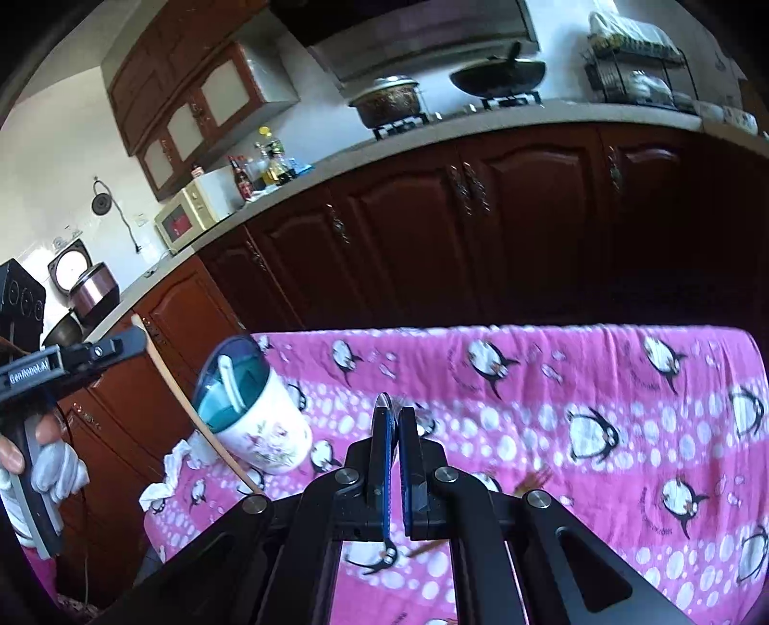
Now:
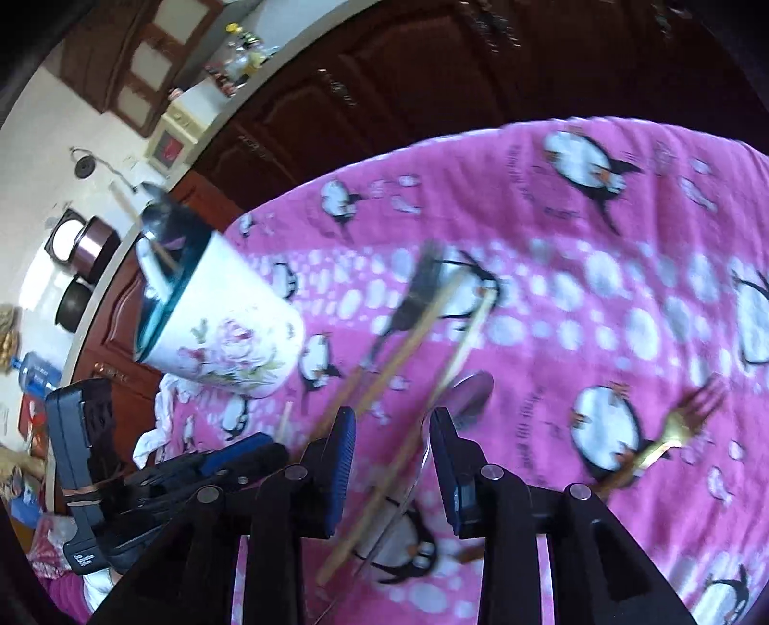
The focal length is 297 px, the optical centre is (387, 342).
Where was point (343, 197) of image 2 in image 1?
[348, 355]
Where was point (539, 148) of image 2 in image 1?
[466, 350]
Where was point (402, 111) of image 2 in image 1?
[386, 256]
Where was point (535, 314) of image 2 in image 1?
[451, 439]
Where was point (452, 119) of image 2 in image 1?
[426, 269]
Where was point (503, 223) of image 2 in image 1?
[440, 391]
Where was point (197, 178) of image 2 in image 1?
[199, 264]
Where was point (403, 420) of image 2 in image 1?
hidden
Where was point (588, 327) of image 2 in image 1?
[477, 446]
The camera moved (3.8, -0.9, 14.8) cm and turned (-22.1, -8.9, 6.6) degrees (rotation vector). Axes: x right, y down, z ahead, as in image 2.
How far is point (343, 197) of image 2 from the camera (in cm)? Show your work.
In image 1: (348, 355)
Lens distortion: too large to triangulate
Estimated depth ≈ 22.2 cm
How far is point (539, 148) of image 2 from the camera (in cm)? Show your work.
In image 1: (466, 350)
Lens distortion: too large to triangulate
Estimated depth ≈ 12.1 cm
